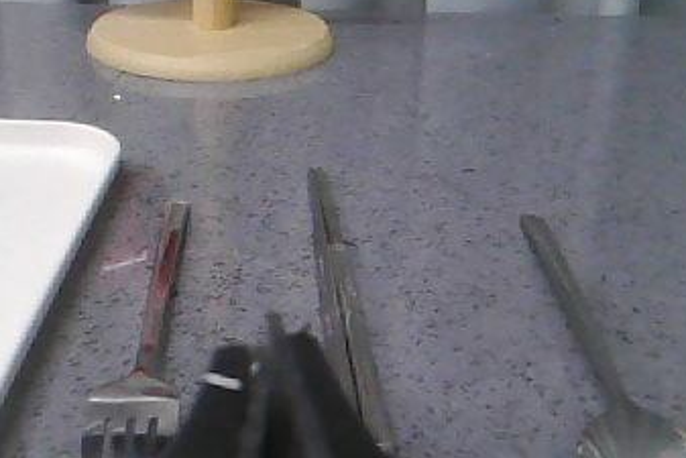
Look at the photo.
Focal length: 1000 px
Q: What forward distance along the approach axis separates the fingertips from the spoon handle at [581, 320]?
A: about 181 millimetres
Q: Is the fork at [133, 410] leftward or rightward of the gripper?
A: left
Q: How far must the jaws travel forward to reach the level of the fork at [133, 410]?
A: about 129 millimetres
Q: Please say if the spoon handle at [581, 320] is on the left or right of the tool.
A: right
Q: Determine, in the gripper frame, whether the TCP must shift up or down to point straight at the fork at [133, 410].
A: down
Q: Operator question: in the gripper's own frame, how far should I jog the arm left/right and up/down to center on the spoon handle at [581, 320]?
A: 100 millimetres right, 93 millimetres down
